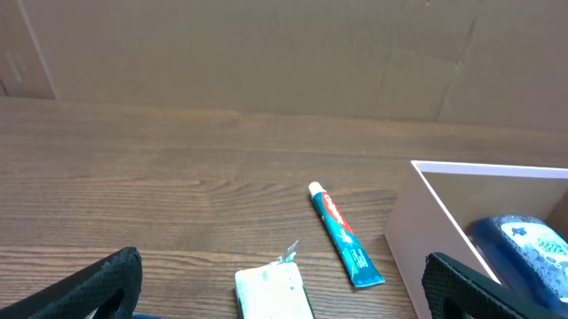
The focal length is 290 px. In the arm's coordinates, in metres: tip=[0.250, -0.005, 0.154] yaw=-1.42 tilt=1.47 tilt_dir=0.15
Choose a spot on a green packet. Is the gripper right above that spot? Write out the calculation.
Green packet: pixel (269, 284)
Spot straight below the gripper: below the picture
Error right in the picture ≈ 0.000 m
Error up in the picture ≈ 0.086 m
Picture right, in the arm's axes = (cos(yaw), sin(yaw)) = (cos(-1.42), sin(-1.42)) = (0.150, -0.989)
Picture up, in the arm's axes = (-sin(yaw), cos(yaw)) = (0.989, 0.150)
Move = error right × picture right + error up × picture up = 0.000 × (0.150, -0.989) + 0.086 × (0.989, 0.150) = (0.085, 0.013) m
Goal = tip + move = (0.250, -0.005) + (0.085, 0.013) = (0.335, 0.008) m
Distance to move = √(0.085² + 0.013²) = 0.086 m
Lined up (within 0.02 m)? 0.086 ≥ 0.02, so no
